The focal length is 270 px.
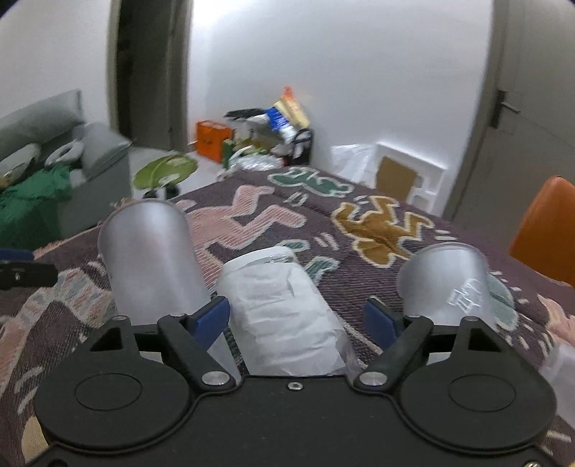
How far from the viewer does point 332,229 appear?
0.316 meters

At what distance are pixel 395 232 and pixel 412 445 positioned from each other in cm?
31.0

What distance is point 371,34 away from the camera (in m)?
1.194

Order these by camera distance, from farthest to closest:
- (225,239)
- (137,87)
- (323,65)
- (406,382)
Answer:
(137,87) > (323,65) > (225,239) > (406,382)

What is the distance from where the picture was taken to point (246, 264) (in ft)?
0.542

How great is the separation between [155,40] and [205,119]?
1078 mm

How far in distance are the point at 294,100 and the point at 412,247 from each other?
1.709 metres

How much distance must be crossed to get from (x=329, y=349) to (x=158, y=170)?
237.4 cm

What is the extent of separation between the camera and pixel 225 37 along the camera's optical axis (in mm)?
1776

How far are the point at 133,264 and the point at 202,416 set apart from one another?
0.135 metres

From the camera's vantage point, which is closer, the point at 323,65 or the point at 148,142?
the point at 323,65

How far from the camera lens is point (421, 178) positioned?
54.87 inches

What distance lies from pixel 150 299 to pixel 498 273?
380mm

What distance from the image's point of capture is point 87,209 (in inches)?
43.53

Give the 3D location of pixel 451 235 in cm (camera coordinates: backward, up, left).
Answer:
(-34.7, 0.4, -23.1)

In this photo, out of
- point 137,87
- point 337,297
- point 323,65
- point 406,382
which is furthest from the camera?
point 137,87

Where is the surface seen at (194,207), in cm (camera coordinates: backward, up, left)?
(-32.6, 3.9, 12.9)

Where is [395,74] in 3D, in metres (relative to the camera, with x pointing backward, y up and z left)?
(-1.244, 0.932, -0.577)

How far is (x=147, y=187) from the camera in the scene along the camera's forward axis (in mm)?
1844

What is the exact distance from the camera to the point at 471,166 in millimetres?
1208

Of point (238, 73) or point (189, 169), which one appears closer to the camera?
point (238, 73)

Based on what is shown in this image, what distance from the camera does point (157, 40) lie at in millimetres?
1840
